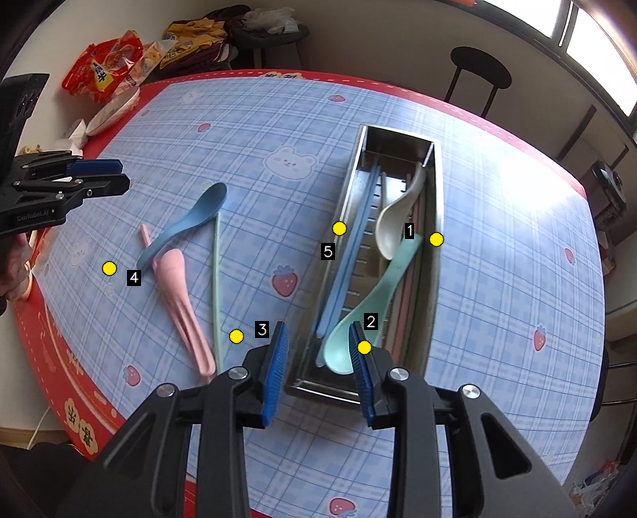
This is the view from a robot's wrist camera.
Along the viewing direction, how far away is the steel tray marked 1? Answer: About 7.5 in
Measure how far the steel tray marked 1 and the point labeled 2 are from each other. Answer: About 5.4 in
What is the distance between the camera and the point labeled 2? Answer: About 3.8 in
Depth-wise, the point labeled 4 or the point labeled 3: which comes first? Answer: The point labeled 3
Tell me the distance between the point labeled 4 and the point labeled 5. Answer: About 12.0 in
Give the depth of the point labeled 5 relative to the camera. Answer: About 7.9 in
